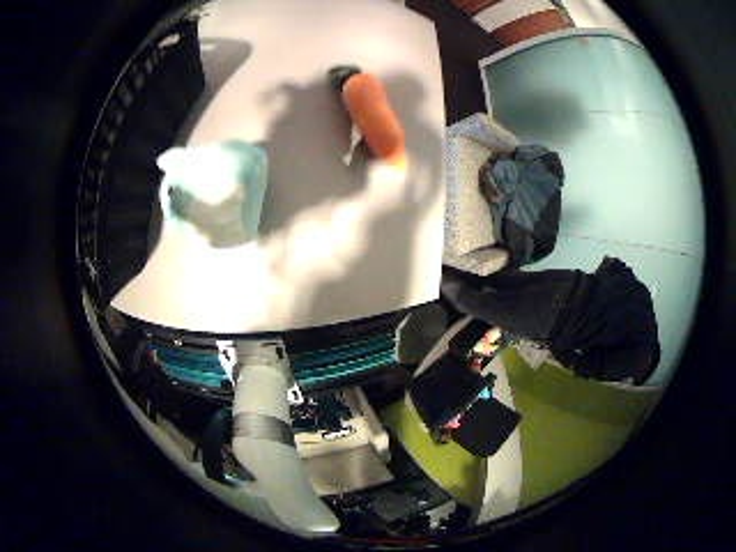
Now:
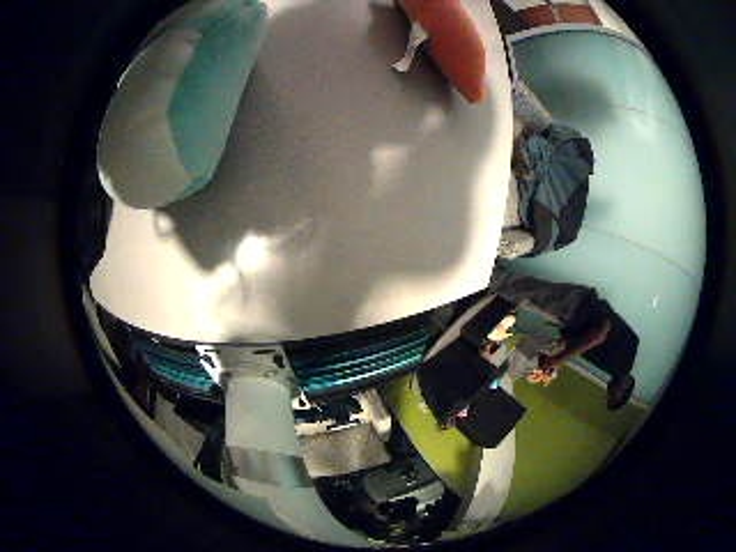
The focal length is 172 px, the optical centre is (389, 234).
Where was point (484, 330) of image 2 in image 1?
[469, 344]
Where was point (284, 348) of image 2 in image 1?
[284, 342]
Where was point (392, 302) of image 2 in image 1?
[355, 305]
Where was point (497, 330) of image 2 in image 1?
[482, 342]
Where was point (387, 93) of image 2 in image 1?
[341, 179]
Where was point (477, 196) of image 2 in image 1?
[412, 232]
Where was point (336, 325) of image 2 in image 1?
[319, 320]
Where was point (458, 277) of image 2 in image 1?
[411, 291]
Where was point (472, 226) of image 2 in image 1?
[411, 253]
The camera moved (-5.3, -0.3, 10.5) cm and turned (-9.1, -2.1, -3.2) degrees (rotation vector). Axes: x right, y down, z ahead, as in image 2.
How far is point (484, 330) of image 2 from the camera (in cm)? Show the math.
Match in image 1: (469, 344)
Lens distortion: too large to triangulate
Depth by eye ≈ 73.0 cm
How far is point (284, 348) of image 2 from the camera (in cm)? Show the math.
Match in image 1: (284, 342)
Lens distortion: too large to triangulate
Depth by eye ≈ 16.8 cm
